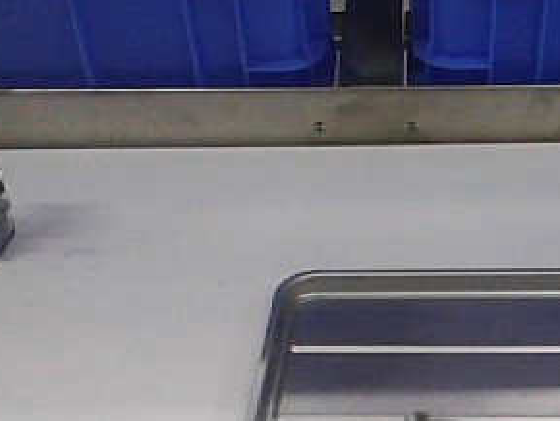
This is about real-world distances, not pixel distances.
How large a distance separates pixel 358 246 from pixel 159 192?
12.4 cm

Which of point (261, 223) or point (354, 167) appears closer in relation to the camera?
point (261, 223)

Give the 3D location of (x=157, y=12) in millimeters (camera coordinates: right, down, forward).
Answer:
(-65, -108, 536)

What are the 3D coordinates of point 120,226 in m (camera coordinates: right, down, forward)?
(-0.080, 0.009, 0.500)

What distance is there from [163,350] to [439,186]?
17.8 centimetres

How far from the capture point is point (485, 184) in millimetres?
500

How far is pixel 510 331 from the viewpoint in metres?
0.39

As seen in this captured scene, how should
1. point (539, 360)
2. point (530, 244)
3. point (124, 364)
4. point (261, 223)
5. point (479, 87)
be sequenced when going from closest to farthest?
point (539, 360) → point (124, 364) → point (530, 244) → point (261, 223) → point (479, 87)

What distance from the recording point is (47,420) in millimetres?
381

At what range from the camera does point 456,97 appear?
1.737 feet

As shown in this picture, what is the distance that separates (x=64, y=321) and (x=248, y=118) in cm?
17.5

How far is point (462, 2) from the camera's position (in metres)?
0.51

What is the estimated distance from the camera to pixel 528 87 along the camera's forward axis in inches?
20.51

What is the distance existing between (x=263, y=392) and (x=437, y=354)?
0.239ft

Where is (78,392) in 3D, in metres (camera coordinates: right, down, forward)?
(-0.080, 0.073, 0.393)

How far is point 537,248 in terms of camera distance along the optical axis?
0.44m

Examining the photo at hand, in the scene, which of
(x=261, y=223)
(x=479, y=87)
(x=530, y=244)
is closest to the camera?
(x=530, y=244)

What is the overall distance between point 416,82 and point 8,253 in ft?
0.78

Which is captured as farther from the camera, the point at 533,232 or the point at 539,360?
the point at 533,232

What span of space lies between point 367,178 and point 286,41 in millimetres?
90

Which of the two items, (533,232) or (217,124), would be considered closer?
(533,232)

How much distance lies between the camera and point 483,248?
449mm

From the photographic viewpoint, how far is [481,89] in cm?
52.5
